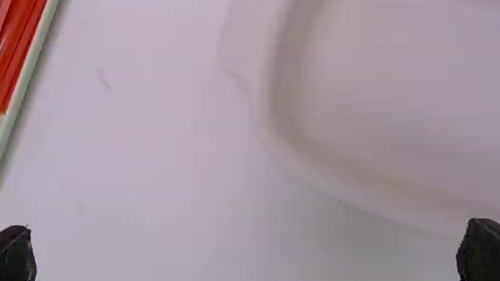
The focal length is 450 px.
Suppose a robot drags the shallow white dish seen at (422,69) a little to the left. Relative to the image, is that toward the centre or away from the centre?

toward the centre

To get the shallow white dish seen at (422,69) more centred, should the arm rotate the camera a bit left?

no

